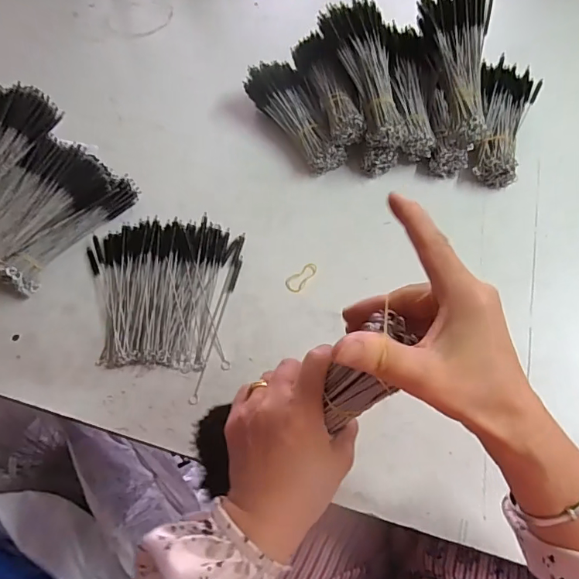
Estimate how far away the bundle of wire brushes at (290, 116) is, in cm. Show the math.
Endpoints: (258, 64), (334, 169)
Physical span ≈ 19.8 cm
Span in the image = √((334 - 258)² + (169 - 64)²) = 130 px
Focal length ≈ 470 px
Distance from the camera = focal length × physical span / span in the image = 470 × 19.8 / 130 = 71.6 cm
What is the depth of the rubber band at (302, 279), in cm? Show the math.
Endpoints: (287, 289), (317, 267)
Physical span ≈ 4.7 cm
Span in the image = √((317 - 287)² + (289 - 267)²) = 37 px
Distance from the camera = focal length × physical span / span in the image = 470 × 4.7 / 37 = 59.7 cm
